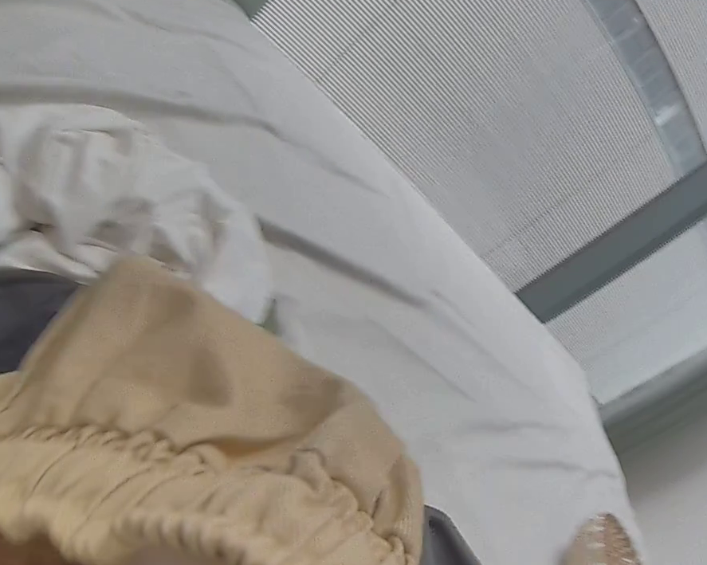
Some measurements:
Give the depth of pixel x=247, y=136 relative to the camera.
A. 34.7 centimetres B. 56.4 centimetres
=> B.
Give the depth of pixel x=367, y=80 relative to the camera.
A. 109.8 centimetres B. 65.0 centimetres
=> A.
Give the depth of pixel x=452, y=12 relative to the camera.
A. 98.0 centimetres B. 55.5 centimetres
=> A.
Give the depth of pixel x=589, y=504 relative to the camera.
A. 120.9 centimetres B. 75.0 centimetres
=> B.
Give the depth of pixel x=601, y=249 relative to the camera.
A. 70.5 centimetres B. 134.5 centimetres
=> B.
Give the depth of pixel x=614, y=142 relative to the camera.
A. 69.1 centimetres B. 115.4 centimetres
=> B.
